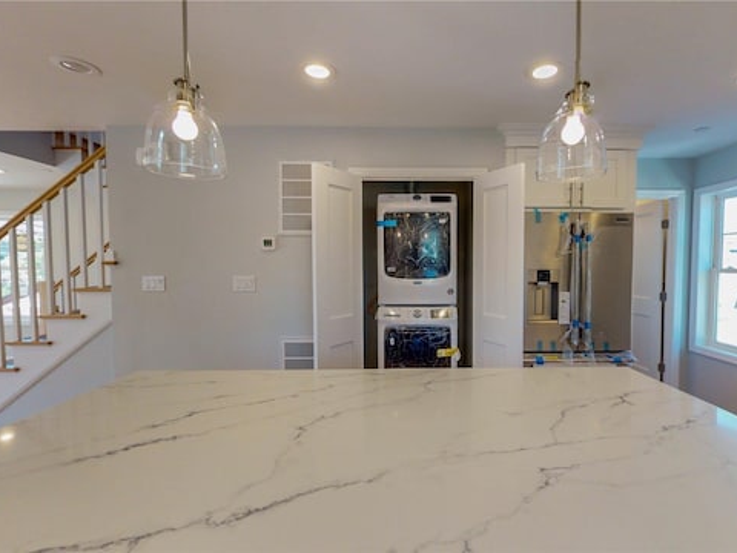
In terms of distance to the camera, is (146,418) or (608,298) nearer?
(146,418)

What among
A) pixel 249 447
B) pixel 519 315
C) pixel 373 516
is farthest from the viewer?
pixel 519 315

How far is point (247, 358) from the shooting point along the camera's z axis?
2.95 meters

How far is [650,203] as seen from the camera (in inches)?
134

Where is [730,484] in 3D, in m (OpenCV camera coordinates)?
(0.66, 0.38, 0.65)

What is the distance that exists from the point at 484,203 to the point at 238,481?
2.39 metres

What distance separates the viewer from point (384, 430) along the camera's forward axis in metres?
0.96

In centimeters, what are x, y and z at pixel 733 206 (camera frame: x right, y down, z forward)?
(296, -57, 288)

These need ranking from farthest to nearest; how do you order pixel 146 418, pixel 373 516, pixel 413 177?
pixel 413 177, pixel 146 418, pixel 373 516

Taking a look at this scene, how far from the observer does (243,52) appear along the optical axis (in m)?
1.85

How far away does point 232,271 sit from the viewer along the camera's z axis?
2.96 m

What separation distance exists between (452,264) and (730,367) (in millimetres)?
2368

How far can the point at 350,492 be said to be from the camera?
708mm

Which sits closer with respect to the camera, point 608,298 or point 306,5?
point 306,5

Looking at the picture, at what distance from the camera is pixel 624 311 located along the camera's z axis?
260 centimetres

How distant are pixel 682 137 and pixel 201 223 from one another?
358 cm

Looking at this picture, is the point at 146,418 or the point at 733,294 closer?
the point at 146,418

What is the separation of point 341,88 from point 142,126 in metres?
1.58

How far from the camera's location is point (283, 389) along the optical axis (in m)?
1.30

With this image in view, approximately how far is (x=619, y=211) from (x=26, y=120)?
13.3 feet

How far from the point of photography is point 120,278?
2997mm

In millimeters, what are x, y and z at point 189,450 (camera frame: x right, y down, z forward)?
(-382, 380, 904)

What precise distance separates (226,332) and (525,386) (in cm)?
230
